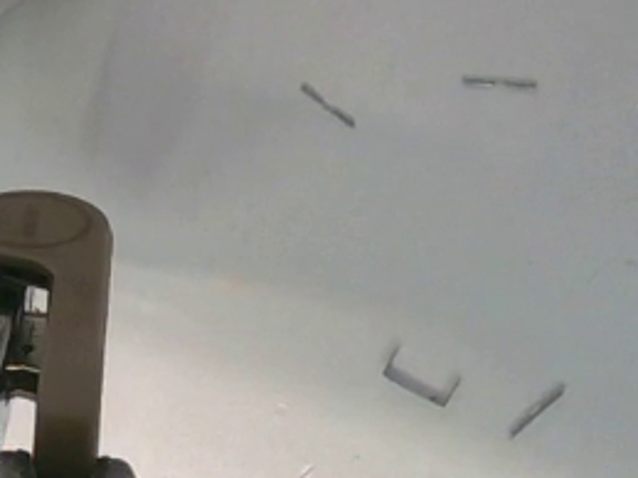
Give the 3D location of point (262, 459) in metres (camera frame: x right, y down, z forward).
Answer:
(-0.011, 0.044, 0.209)

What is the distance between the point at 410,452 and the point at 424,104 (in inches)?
2.52

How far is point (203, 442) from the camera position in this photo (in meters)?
0.211

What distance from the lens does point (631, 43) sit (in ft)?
0.650

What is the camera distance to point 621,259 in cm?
19.8

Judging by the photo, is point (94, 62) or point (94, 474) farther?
point (94, 62)

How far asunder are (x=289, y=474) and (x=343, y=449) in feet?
0.039

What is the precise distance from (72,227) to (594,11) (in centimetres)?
9.7

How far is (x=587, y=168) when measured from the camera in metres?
0.199

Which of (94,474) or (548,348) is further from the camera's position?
(548,348)

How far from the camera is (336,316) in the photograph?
207mm

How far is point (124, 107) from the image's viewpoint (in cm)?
21.5

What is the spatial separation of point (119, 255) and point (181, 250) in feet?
0.043

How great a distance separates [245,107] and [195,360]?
51mm

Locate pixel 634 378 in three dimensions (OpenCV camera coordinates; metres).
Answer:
(0.053, 0.025, 0.197)

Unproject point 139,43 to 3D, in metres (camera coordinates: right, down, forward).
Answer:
(-0.036, -0.039, 0.214)

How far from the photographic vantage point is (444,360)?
203 mm

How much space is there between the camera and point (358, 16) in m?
0.206

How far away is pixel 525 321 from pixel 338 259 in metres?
0.035

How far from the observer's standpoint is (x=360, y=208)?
206mm
